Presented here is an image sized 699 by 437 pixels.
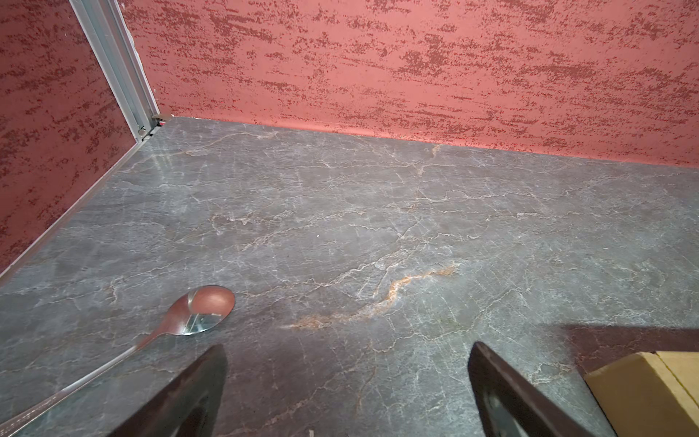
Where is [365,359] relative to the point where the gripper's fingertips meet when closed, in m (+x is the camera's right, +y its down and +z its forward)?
(0.015, 0.048, 0.089)

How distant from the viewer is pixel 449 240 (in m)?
0.277

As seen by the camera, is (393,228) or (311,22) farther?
(311,22)

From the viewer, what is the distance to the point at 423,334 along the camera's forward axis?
201mm

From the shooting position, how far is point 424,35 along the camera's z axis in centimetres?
35.1

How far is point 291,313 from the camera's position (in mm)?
199

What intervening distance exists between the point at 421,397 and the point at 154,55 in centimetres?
50.6

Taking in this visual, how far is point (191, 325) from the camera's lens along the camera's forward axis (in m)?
0.177

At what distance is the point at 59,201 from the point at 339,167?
334 mm

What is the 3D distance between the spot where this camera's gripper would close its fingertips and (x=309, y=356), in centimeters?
10.0

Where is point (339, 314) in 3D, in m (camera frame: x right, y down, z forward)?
(-0.006, 0.076, 0.203)

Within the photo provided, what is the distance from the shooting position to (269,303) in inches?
7.97

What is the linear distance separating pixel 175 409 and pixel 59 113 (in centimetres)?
38.8

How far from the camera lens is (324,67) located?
0.374 m

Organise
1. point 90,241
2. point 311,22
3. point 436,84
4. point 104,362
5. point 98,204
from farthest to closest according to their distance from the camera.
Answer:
point 436,84 → point 311,22 → point 98,204 → point 90,241 → point 104,362

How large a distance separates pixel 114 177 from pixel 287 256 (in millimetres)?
222

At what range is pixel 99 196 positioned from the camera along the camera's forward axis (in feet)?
0.839

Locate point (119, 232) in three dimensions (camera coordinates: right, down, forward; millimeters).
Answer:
(-213, 14, 229)

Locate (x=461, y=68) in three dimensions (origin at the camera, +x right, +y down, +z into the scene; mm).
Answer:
(179, -215, 382)

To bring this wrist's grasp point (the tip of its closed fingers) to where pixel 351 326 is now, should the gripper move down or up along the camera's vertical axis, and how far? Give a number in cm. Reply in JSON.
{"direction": "down", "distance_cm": 3.2}

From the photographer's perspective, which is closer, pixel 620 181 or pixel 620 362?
pixel 620 362

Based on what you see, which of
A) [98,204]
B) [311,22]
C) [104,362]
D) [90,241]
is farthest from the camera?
[311,22]

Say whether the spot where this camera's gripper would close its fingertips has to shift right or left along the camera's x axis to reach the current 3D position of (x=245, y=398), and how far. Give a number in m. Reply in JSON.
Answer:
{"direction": "left", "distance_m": 0.064}

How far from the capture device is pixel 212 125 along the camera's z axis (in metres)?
0.378

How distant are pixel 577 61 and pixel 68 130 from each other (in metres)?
0.710

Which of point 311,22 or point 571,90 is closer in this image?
point 311,22

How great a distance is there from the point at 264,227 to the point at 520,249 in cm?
28.7
